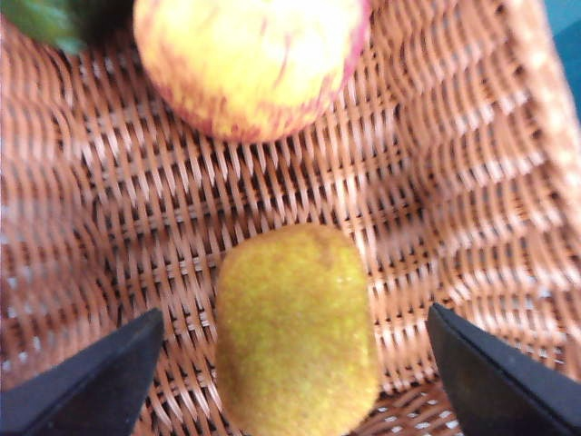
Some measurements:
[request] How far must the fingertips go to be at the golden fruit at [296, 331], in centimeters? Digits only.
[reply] 0.7
